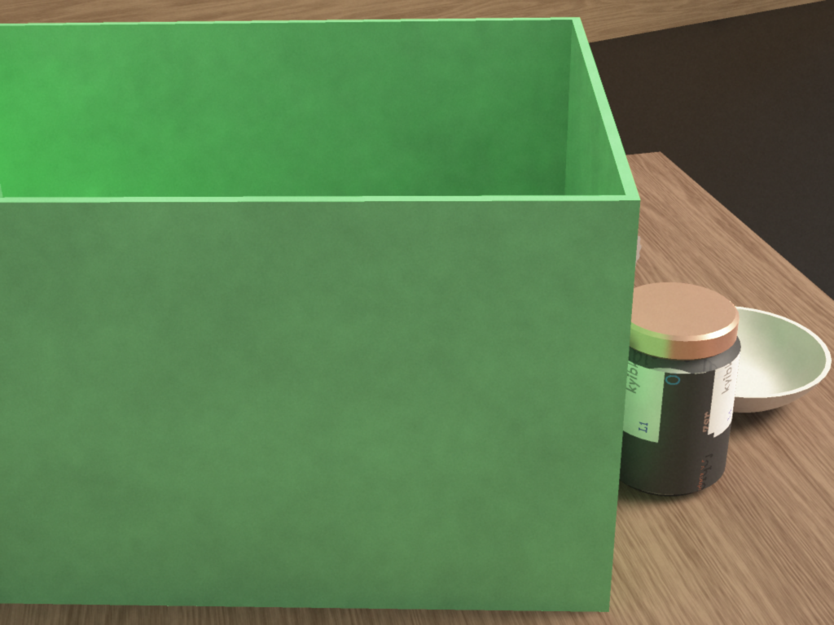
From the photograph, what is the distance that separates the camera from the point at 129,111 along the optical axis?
0.763m

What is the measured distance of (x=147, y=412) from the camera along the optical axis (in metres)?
0.522

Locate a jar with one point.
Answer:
(678,388)

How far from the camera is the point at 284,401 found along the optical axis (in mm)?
516

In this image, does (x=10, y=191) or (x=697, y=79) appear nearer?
(x=10, y=191)

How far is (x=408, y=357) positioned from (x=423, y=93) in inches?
11.65

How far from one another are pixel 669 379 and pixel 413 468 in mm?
158

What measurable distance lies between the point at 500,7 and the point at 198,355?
413.0 cm

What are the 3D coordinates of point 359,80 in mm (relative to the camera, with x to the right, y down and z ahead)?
(-37, -151, 747)

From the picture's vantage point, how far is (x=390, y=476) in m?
0.533

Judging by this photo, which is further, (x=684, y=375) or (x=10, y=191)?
(x=10, y=191)

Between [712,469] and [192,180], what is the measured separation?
1.291 feet

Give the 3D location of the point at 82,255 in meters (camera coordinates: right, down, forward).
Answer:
(-0.142, -0.024, 0.485)

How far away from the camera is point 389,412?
1.693 feet

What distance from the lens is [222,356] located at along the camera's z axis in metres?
0.506

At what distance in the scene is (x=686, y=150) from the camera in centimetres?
357.5

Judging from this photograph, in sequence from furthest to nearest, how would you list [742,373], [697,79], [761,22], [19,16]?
[761,22] → [697,79] → [19,16] → [742,373]

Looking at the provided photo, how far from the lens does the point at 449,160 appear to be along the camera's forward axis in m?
0.770
